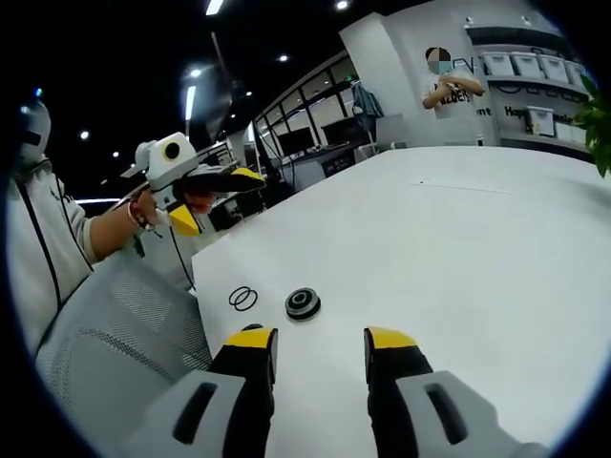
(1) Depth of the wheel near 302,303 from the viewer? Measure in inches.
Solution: 9
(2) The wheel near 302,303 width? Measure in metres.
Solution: 0.04
